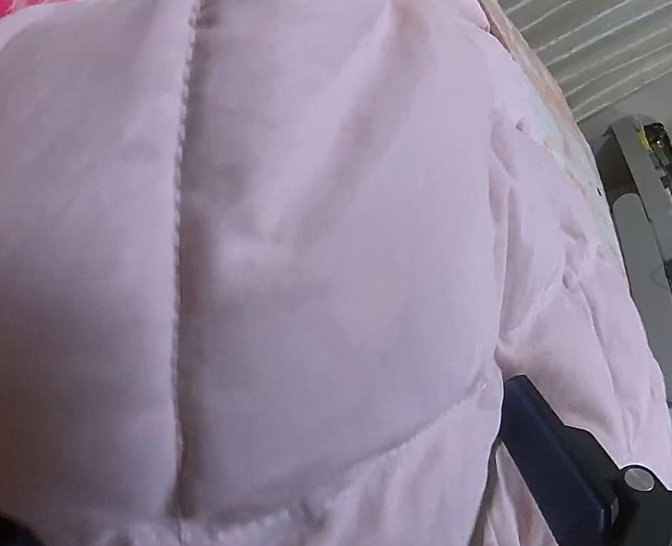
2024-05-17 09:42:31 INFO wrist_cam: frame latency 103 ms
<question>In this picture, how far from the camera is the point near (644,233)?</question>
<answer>About 1.775 metres.</answer>
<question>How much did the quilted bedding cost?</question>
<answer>Can't tell from the photo.</answer>
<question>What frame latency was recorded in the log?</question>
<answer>103 ms</answer>
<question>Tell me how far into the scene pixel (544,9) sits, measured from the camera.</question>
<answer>About 1.989 metres.</answer>
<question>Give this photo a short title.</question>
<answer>Pale Pink Quilt Up Close</answer>
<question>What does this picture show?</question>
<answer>A close view of puffy, pale pink quilted fabric fills most of the frame, with a dark gripper part at the lower right and some grey items in the background.</answer>
